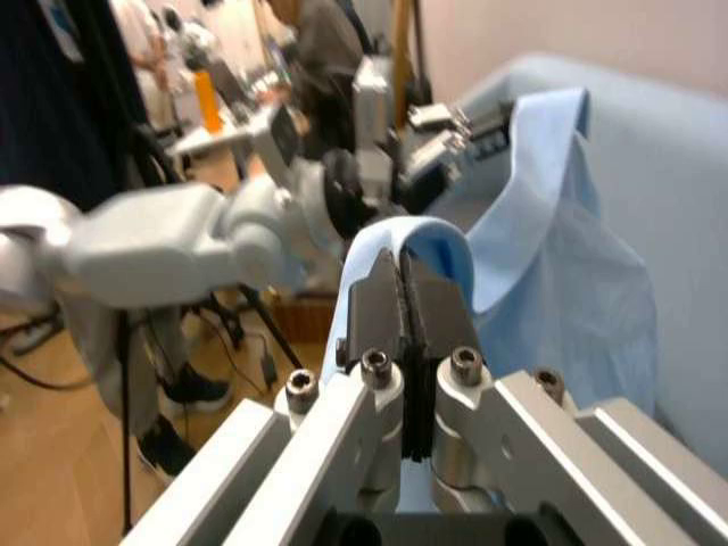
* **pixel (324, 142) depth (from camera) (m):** 1.92
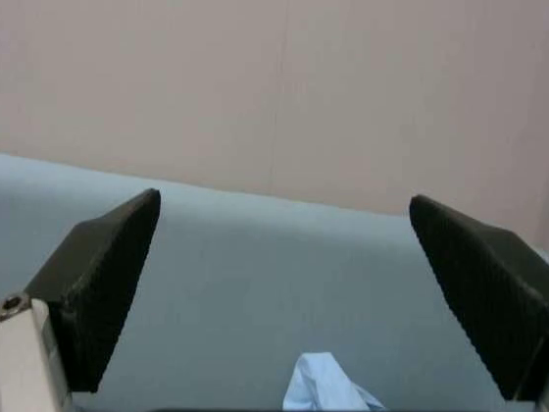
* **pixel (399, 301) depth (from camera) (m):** 0.69
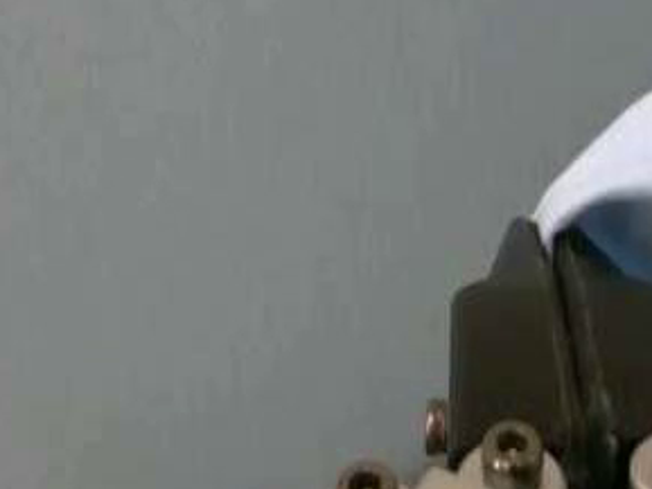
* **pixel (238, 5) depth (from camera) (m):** 0.46
